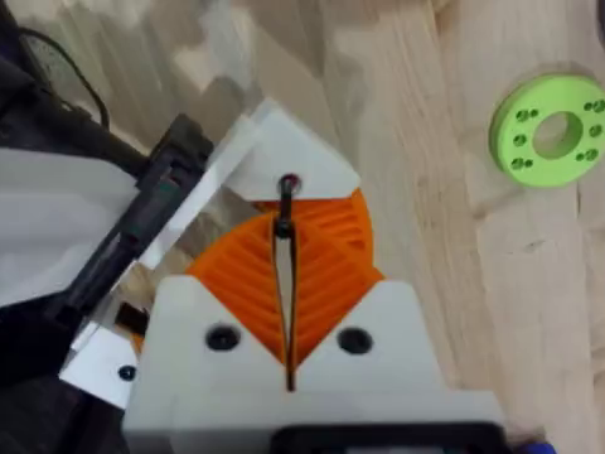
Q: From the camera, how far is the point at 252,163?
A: Approximately 7.7 in
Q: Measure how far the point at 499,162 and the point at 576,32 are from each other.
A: Approximately 4.1 in
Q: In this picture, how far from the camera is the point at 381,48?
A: Approximately 13.4 in
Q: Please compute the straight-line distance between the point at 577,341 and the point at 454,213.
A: Approximately 7.9 in
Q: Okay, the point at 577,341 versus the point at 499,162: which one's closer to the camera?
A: The point at 499,162
